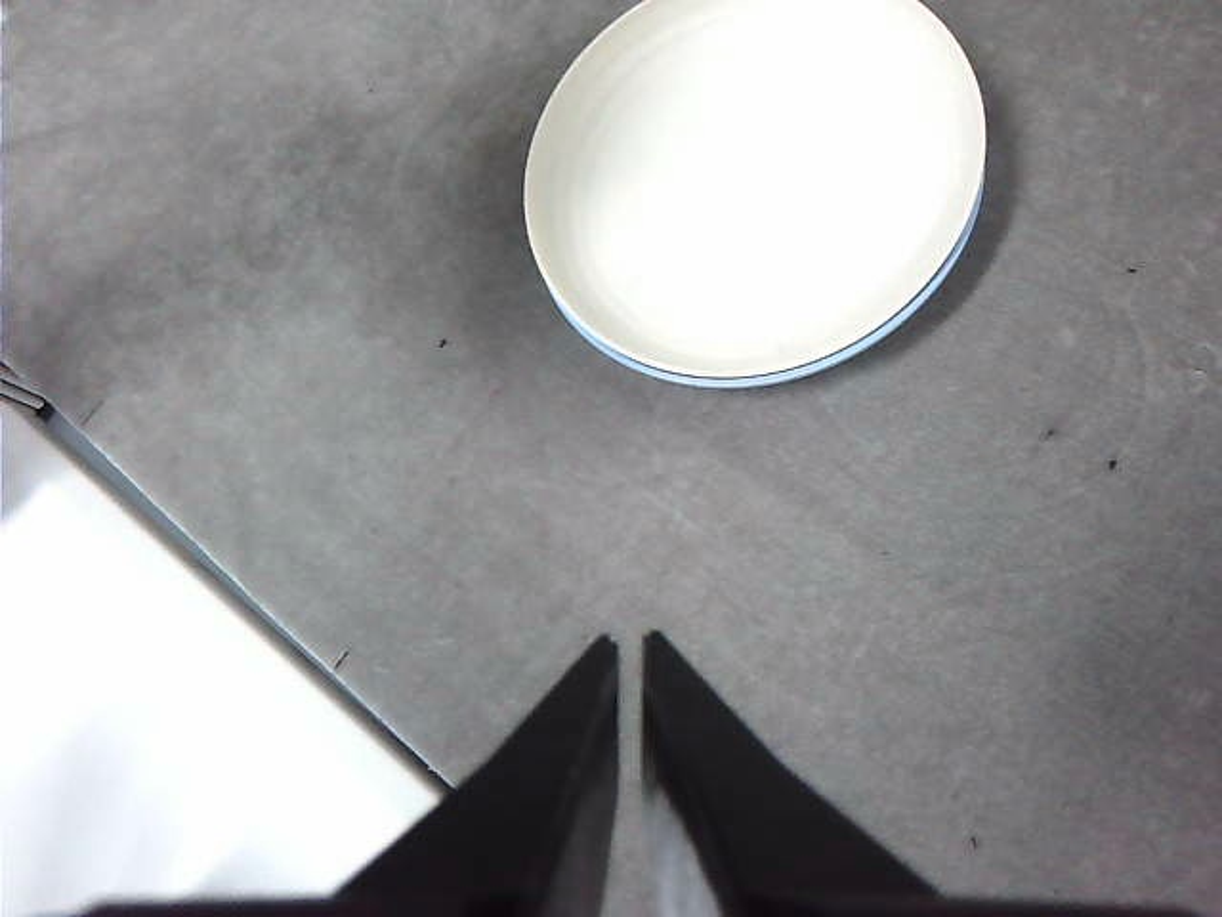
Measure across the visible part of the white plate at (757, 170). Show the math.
Actual span ~ 19.8 cm
Opposite edges: (526, 192), (980, 192)
Span in the image = 980 - 526 = 454 px
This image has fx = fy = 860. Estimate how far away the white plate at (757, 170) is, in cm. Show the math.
Distance from the camera = focal length * actual span / span in the image = 860 * 19.8 / 454 = 37.5 cm
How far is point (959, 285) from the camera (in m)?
0.366
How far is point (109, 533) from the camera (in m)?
0.444
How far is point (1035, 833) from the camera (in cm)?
29.6
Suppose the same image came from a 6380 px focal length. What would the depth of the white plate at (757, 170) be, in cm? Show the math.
Distance from the camera = focal length * actual span / span in the image = 6380 * 19.8 / 454 = 278.2 cm
